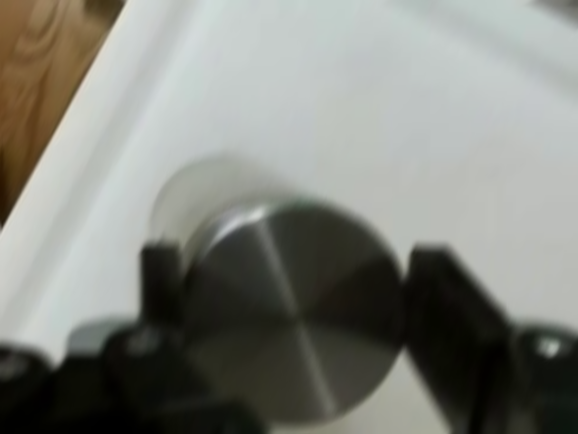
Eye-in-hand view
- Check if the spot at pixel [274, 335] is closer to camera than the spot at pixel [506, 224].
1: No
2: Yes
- 2
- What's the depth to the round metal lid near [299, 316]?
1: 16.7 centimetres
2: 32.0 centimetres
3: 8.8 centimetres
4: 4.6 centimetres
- 1
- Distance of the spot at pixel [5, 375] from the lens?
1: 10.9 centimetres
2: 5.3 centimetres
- 1
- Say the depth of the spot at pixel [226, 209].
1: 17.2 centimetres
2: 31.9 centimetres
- 1
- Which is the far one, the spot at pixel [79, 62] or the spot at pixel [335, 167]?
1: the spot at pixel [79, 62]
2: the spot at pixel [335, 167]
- 1
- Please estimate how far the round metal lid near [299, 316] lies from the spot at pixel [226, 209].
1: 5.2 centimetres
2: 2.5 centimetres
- 2
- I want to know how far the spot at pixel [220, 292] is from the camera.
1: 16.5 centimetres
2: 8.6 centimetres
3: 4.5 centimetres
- 1
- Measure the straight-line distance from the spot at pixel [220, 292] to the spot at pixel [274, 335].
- 1.3 centimetres
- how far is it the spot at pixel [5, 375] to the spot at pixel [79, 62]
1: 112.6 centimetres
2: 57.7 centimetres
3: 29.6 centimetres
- 1
